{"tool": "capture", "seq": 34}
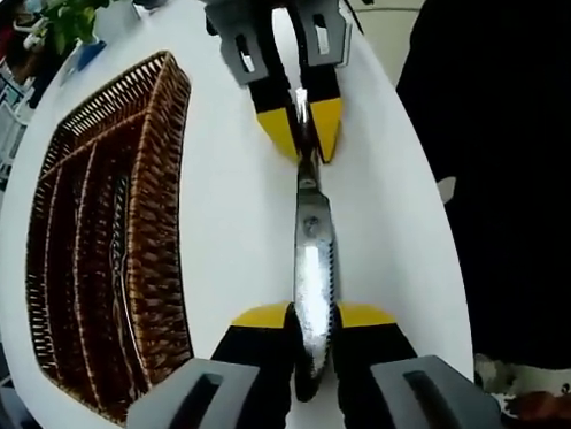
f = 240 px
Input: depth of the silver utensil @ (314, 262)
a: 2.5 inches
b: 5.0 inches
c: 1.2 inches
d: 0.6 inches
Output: b
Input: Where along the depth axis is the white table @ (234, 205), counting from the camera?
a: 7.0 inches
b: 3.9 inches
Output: a
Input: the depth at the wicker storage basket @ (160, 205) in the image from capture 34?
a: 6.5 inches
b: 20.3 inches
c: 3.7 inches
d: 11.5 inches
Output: a
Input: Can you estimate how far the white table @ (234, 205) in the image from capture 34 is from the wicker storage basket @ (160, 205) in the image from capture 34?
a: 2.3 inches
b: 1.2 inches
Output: a
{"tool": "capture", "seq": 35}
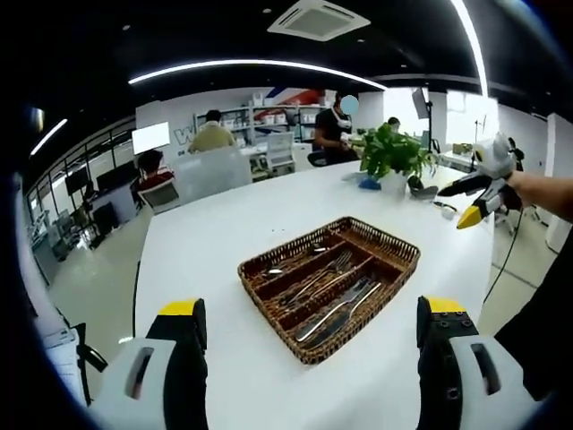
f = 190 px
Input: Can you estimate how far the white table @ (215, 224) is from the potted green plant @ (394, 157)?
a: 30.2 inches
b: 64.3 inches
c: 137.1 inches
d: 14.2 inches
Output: a
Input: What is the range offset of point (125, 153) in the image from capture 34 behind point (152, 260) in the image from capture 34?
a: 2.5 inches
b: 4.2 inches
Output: a
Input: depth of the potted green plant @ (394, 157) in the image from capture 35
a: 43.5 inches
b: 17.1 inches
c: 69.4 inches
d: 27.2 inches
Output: d
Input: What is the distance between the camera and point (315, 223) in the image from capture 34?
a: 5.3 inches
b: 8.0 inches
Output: a
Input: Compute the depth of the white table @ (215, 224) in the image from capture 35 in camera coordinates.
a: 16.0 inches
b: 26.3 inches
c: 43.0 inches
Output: b
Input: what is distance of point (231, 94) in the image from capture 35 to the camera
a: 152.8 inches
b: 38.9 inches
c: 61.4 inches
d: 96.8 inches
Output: a
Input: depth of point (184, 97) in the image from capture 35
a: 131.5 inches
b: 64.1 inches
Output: a
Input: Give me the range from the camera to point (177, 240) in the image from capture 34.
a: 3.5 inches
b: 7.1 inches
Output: b
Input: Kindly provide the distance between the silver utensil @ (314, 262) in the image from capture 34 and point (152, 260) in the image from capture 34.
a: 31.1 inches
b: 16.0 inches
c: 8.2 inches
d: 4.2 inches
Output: d
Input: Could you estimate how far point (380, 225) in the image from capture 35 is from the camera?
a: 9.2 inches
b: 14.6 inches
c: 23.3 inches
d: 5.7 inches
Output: c
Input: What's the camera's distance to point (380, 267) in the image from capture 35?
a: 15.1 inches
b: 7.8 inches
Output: a
